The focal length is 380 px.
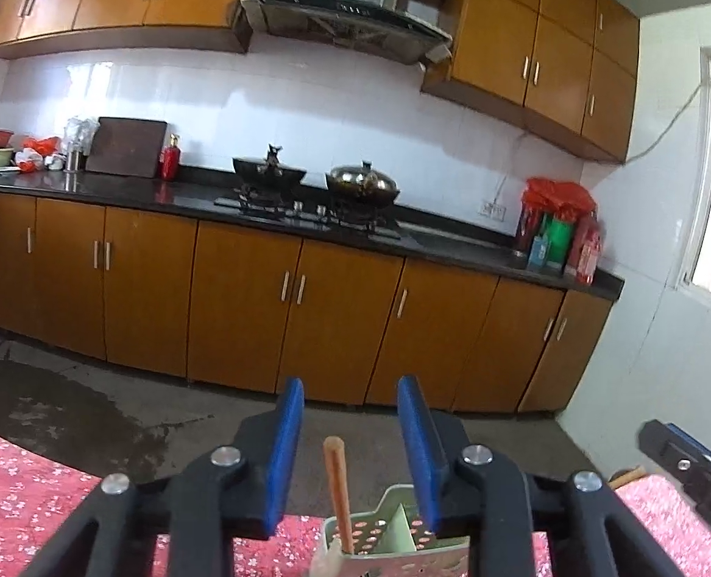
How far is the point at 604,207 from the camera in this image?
1.73 metres

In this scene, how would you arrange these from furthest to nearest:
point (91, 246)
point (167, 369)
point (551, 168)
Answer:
point (551, 168), point (167, 369), point (91, 246)

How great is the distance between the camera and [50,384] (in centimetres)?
112.5

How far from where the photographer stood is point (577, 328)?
1589mm

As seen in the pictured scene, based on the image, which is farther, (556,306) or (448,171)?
(448,171)

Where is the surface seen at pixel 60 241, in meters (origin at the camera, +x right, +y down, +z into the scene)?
(-1.160, -0.190, 1.127)

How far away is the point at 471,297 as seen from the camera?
1.45 meters

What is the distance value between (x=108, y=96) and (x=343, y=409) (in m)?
1.98

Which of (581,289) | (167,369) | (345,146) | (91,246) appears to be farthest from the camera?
(345,146)

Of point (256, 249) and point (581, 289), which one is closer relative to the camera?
point (256, 249)

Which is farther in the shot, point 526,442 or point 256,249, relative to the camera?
point 526,442

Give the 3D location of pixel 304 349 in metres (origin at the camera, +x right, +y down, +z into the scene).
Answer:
(-0.196, 0.234, 1.430)

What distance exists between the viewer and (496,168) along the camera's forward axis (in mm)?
1868

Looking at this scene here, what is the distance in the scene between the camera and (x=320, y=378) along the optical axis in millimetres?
1488

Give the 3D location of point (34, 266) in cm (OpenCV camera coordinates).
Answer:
(-133.8, -9.8, 113.4)

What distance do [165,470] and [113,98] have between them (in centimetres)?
177.2

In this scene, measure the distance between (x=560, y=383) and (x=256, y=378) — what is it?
4.932 ft

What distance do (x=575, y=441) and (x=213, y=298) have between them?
6.255 feet

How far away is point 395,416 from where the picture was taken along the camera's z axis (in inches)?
63.10

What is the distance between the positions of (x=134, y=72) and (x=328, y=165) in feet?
3.82

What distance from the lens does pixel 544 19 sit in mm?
1272

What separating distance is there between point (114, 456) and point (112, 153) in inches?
55.04

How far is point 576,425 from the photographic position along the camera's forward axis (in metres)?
1.66
